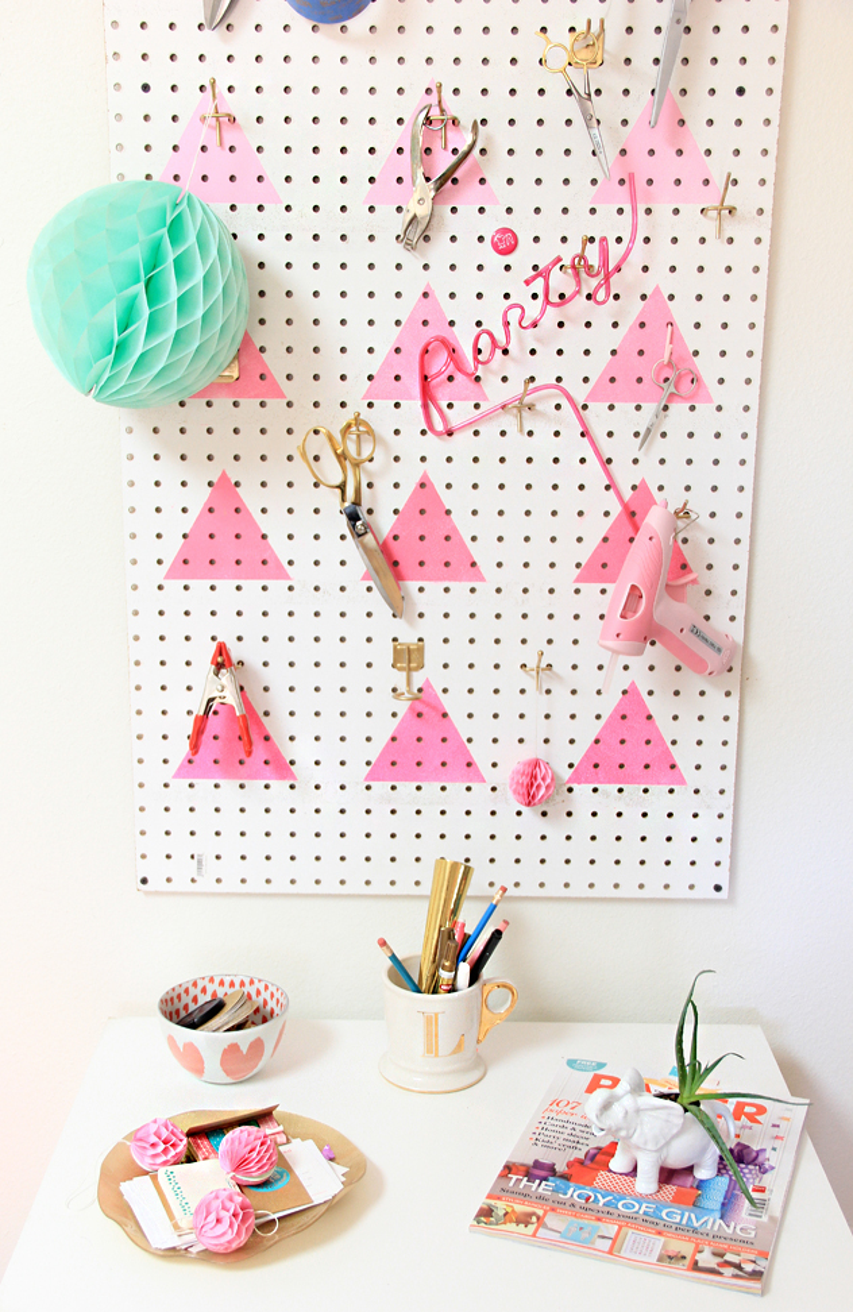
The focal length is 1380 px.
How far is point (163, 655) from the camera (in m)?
1.328
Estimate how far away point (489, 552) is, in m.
1.309
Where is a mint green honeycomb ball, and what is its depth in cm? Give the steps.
Location: (138, 294)
Opposite edges: (87, 192), (192, 394)
Size in pixels = √((192 - 87)² + (394 - 192)²) = 228 px
Physical size ≈ 18.8 cm
Depth = focal length × physical size / size in pixels = 1380 × 18.8 / 228 = 113.8 cm
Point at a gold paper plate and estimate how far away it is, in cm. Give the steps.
Location: (257, 1241)
Opposite edges: (97, 1200), (365, 1165)
Size in pixels = √((365 - 97)² + (1200 - 1165)²) = 270 px
Physical size ≈ 21.9 cm
Depth = focal length × physical size / size in pixels = 1380 × 21.9 / 270 = 111.9 cm
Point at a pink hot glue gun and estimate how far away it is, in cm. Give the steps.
Location: (659, 605)
Opposite edges: (637, 531), (697, 672)
Size in pixels = √((697 - 637)² + (672 - 531)²) = 153 px
Physical size ≈ 13.8 cm
Depth = focal length × physical size / size in pixels = 1380 × 13.8 / 153 = 124.5 cm
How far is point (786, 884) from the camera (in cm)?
137.9
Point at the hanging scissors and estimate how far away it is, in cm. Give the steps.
Location: (352, 500)
Opposite edges: (325, 429), (398, 618)
Size in pixels = √((398 - 325)² + (618 - 429)²) = 203 px
Physical size ≈ 18.9 cm
Depth = focal length × physical size / size in pixels = 1380 × 18.9 / 203 = 128.5 cm
